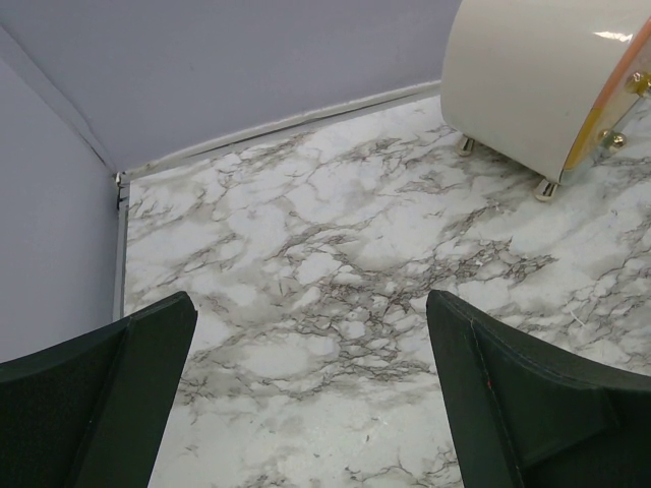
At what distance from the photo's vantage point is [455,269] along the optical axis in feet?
1.600

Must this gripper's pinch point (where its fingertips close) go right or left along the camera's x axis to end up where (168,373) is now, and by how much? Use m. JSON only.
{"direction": "left", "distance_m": 0.043}

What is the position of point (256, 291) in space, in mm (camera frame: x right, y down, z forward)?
(-93, 54, 513)

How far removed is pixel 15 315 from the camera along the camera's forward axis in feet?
1.323

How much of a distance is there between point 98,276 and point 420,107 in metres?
0.548

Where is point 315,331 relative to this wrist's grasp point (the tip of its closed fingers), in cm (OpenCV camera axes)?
(-0.9, 8.0, 32.5)

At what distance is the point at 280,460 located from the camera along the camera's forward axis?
0.411m

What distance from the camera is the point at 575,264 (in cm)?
46.8

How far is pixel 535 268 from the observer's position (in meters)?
0.473

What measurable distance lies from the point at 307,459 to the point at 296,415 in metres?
0.045

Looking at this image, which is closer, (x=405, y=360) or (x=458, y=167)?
(x=405, y=360)

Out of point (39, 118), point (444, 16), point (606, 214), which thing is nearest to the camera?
point (606, 214)

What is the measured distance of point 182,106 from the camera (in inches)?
24.22

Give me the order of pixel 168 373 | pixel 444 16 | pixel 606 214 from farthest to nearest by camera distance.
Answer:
pixel 444 16
pixel 606 214
pixel 168 373

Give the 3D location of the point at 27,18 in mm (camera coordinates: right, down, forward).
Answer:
(-365, -279, 479)

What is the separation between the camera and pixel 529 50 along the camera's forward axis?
0.375m

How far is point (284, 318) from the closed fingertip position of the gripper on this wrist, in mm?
349

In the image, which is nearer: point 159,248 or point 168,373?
point 168,373

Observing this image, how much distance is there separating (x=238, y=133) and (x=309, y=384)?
0.431 metres

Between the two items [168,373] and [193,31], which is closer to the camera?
[168,373]

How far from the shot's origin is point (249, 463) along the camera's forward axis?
0.413 m

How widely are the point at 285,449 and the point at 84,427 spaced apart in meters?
0.375

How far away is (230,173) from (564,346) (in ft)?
1.665

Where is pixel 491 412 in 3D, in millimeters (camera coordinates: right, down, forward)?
(38, 38, 92)

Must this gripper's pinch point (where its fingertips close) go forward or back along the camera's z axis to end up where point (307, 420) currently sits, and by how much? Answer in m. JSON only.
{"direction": "forward", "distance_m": 0.277}

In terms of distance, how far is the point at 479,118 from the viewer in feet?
1.523

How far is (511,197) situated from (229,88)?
44.1cm
